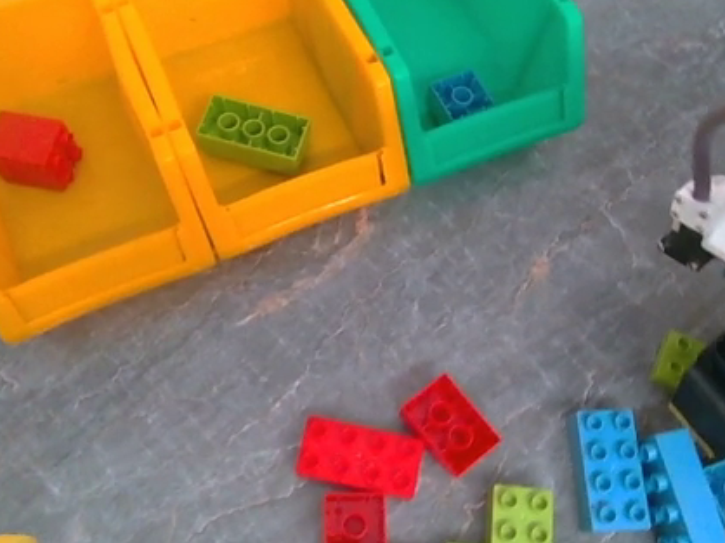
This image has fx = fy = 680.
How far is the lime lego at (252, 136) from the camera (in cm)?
42.4
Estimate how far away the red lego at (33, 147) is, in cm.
40.8
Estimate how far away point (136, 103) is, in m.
0.356
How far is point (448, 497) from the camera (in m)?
0.373
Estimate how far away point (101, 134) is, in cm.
43.5
